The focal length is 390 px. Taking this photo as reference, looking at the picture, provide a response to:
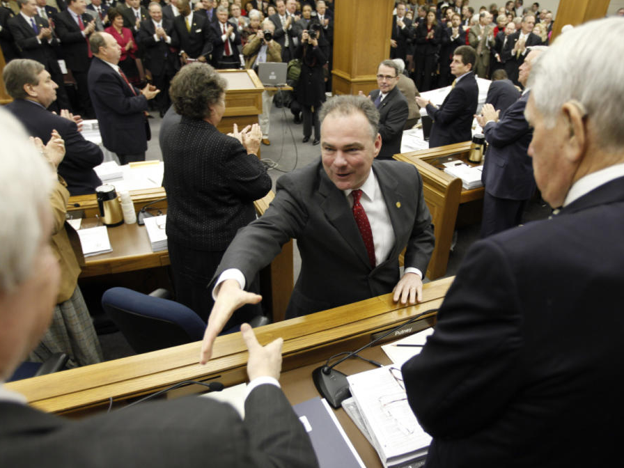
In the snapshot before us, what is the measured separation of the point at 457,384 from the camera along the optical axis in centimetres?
72

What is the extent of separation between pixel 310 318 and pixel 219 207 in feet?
3.33

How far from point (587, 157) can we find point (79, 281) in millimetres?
2781

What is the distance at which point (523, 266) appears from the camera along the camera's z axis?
2.01 feet

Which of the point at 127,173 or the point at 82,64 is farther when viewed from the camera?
the point at 82,64

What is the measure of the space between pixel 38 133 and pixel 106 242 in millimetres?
889

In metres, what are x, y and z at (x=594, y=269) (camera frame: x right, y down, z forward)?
(0.42, 0.05, 0.60)

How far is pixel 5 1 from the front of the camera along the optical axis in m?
6.64

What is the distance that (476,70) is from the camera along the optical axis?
8.81 meters

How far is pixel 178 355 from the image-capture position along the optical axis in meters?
1.23

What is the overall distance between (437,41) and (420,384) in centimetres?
970

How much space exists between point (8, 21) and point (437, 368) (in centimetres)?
742

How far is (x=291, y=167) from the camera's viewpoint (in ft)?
17.5

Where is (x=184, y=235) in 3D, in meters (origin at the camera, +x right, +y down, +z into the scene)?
(-0.70, 0.01, 2.16)

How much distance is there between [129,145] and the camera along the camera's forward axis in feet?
12.5

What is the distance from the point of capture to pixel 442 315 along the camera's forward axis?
2.50ft

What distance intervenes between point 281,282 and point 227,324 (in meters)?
0.45

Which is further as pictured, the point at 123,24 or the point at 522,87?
the point at 123,24

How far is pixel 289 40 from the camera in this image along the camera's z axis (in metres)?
7.20

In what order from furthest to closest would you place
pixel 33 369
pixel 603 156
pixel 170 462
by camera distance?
1. pixel 33 369
2. pixel 603 156
3. pixel 170 462

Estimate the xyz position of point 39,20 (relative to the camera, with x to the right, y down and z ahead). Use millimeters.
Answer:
(-4101, -3208, 5862)

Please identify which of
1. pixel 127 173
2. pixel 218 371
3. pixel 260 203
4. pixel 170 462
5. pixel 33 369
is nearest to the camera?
pixel 170 462
